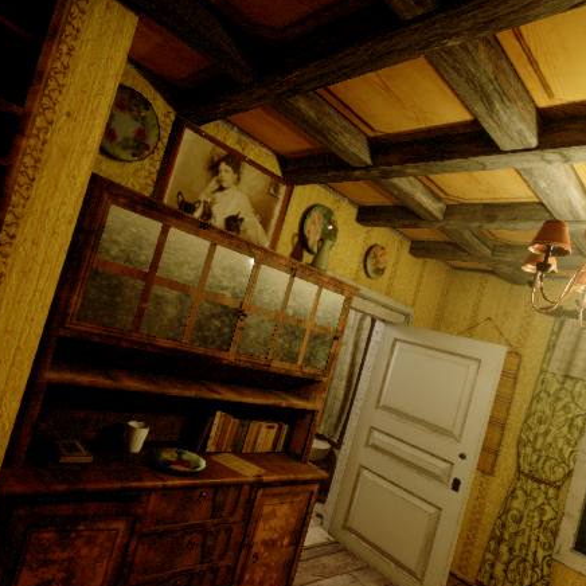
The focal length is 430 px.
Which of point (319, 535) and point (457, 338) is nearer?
point (457, 338)

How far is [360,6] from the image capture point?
1.48m

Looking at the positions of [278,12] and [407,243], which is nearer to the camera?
[278,12]

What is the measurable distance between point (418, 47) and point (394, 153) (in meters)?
0.94

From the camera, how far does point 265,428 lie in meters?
2.84

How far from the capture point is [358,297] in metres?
3.69

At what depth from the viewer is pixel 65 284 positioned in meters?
1.75

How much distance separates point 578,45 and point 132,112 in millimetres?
1961

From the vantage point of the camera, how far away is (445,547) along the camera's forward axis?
10.7 feet

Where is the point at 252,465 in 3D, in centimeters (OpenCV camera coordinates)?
(-25, 103, 253)

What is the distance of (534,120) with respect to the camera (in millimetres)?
1755

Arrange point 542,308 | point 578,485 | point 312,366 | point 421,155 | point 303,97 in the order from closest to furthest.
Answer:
point 303,97, point 421,155, point 312,366, point 578,485, point 542,308

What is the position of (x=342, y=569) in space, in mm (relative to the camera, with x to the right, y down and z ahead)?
(405, 2295, 3511)

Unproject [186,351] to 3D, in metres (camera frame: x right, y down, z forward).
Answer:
(-0.53, 0.29, 2.11)

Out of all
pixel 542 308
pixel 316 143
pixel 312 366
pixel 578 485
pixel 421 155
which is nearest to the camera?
pixel 421 155

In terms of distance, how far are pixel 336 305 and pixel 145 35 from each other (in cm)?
182

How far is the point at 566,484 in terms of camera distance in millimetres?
3544

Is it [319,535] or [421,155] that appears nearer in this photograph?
[421,155]

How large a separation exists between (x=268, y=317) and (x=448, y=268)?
2872 mm

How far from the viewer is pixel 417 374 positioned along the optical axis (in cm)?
378

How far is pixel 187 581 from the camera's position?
7.21 ft

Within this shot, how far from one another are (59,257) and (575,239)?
2846mm

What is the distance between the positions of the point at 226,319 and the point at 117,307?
0.56 metres
